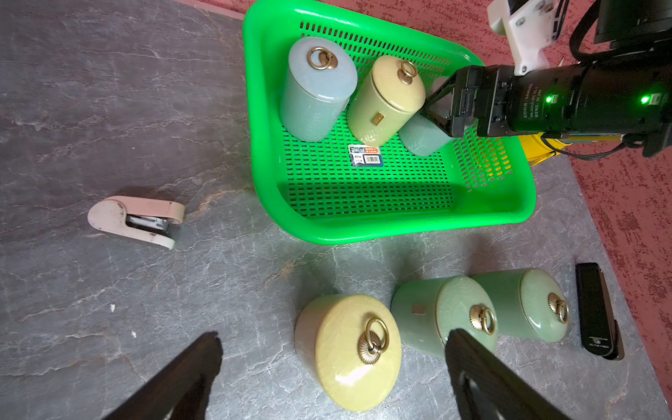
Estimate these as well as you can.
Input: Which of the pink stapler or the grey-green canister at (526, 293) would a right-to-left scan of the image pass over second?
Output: The pink stapler
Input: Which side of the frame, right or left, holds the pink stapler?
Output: Left
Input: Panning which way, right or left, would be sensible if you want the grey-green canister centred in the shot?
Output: Right
